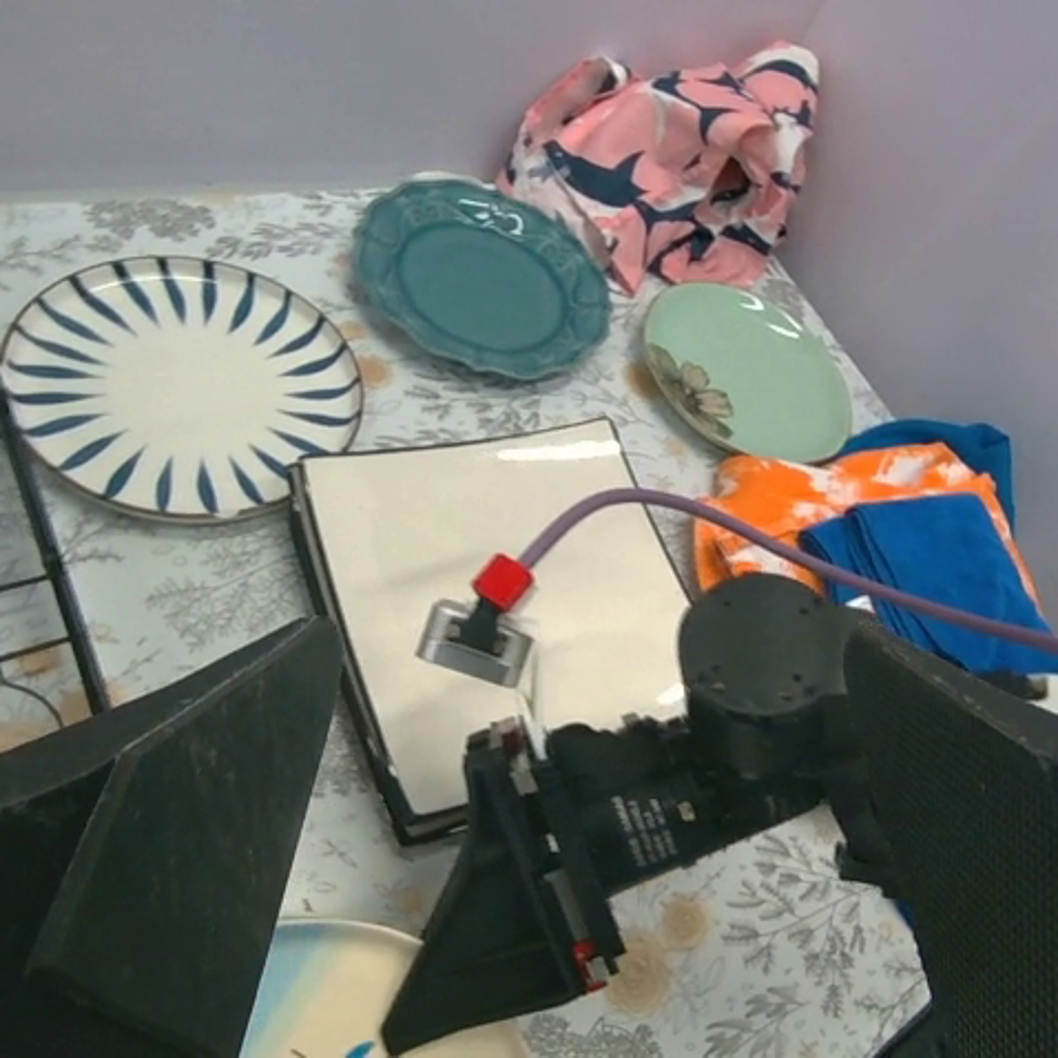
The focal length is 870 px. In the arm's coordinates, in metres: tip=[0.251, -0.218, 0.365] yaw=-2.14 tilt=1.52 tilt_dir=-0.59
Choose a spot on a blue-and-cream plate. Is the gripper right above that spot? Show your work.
Blue-and-cream plate: at (333, 974)
Spot straight below the gripper: (305, 964)
Gap right in the picture: about 0.013 m
Gap up in the picture: about -0.004 m
Picture right, in the arm's axes = (cos(yaw), sin(yaw)) = (cos(-2.14), sin(-2.14)) = (-0.539, -0.842)
Picture up, in the arm's axes = (-sin(yaw), cos(yaw)) = (0.842, -0.539)
Move = gap right * picture right + gap up * picture up = 0.013 * (-0.539, -0.842) + (-0.004) * (0.842, -0.539) = (-0.010, -0.009) m
New position = tip + move = (0.251, -0.218) + (-0.010, -0.009) = (0.241, -0.227) m
Distance to move = sqrt((-0.010)^2 + (-0.009)^2) = 0.013 m
Lined up (within 0.02 m)? 0.013 < 0.02, so yes
